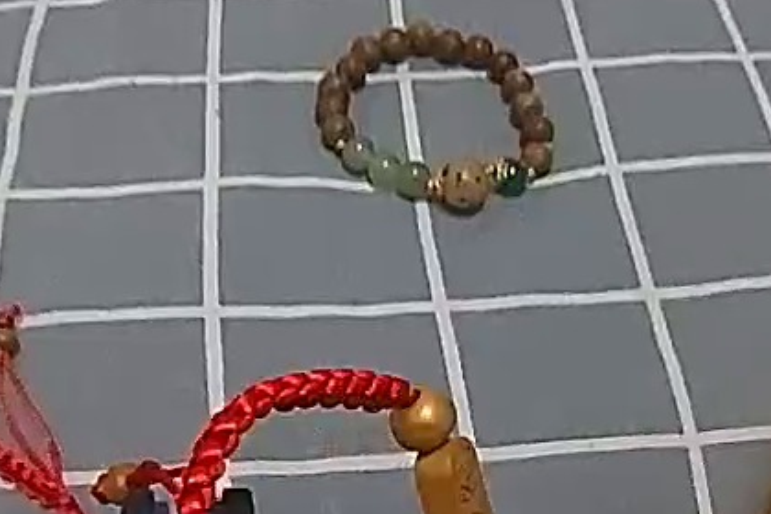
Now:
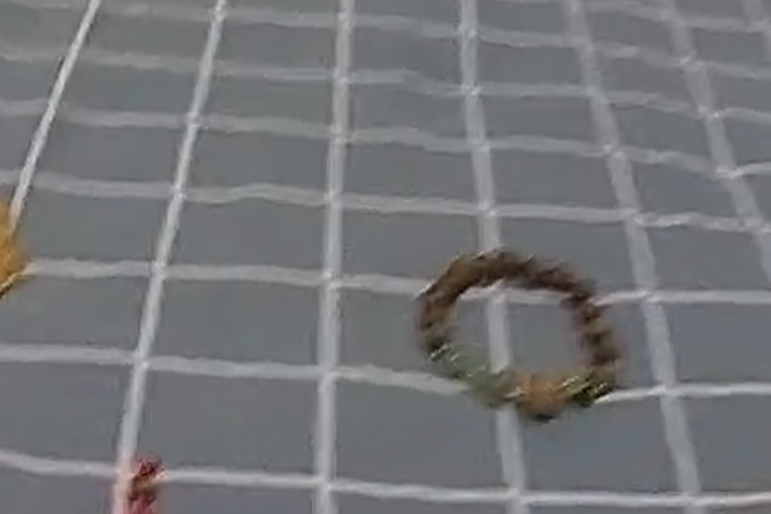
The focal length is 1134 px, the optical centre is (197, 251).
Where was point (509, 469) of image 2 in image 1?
[430, 274]
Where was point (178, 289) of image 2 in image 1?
[43, 108]
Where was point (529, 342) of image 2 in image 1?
[446, 126]
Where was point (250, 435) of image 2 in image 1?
[127, 265]
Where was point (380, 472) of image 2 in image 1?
[278, 292]
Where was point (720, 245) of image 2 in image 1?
[664, 1]
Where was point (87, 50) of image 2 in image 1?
out of view
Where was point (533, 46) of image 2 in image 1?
out of view
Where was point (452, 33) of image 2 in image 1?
out of view
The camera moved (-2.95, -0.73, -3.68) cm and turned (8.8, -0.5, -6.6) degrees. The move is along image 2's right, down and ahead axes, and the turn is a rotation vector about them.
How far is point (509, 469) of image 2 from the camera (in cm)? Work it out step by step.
Same point in image 1: (430, 274)
Lens distortion: too large to triangulate
Depth ≈ 27.9 cm
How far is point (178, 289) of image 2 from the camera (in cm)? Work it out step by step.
Same point in image 1: (43, 108)
Lens distortion: small
Corrected for the turn = (43, 108) rotated by (-8.8, 0.5, 6.6) degrees = (62, 267)
Shift in x = 62 − 178 = -116 px
Pixels from centre = 62 − 197 = -135 px
Depth = (focal length × move right − pixels from centre × move ahead) ÷ shift = (1134 × (-2.95) − (-135) × (-3.68)) ÷ (-116) = (-3345.3 − 496.8) ÷ (-116) = -3842.1 ÷ (-116) = 33.1 cm
